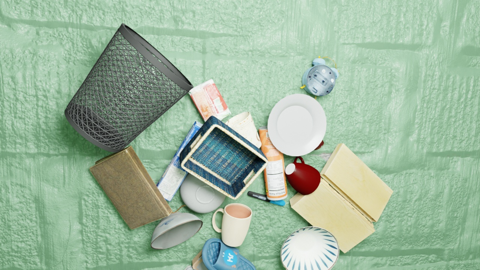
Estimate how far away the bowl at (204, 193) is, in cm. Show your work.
Edges: (181, 183), (219, 206)
Real size parallel to the image plane ≈ 12.5 cm
Size in pixels = sqrt((219 - 181)^2 + (206 - 183)^2) = 44 px
Focal length ≈ 340 px
Depth = focal length * real size / size in pixels = 340 * 12.5 / 44 = 96.6 cm
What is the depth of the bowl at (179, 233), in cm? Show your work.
Edges: (150, 246), (199, 218)
Real size parallel to the image plane ≈ 15.6 cm
Size in pixels = sqrt((199 - 150)^2 + (246 - 218)^2) = 56 px
Depth = focal length * real size / size in pixels = 340 * 15.6 / 56 = 94.7 cm
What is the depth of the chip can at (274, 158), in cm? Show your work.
Edges: (266, 126), (275, 200)
Real size parallel to the image plane ≈ 21.7 cm
Size in pixels = sqrt((275 - 266)^2 + (200 - 126)^2) = 75 px
Depth = focal length * real size / size in pixels = 340 * 21.7 / 75 = 98.4 cm
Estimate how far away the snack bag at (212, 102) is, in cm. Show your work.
Edges: (200, 84), (220, 120)
Real size parallel to the image plane ≈ 11.4 cm
Size in pixels = sqrt((220 - 200)^2 + (120 - 84)^2) = 41 px
Depth = focal length * real size / size in pixels = 340 * 11.4 / 41 = 94.5 cm
